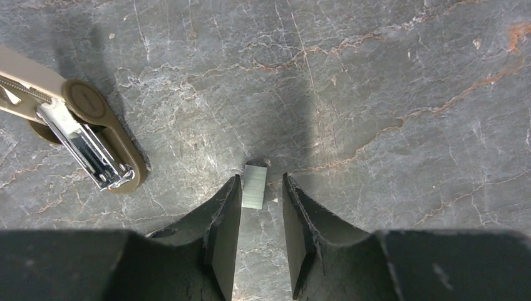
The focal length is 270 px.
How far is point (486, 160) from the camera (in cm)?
14.9
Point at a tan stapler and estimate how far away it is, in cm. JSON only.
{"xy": [63, 106], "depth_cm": 13.3}
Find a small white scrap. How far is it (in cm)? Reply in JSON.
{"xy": [255, 175], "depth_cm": 15.4}
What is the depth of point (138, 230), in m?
0.17
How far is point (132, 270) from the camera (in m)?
0.04
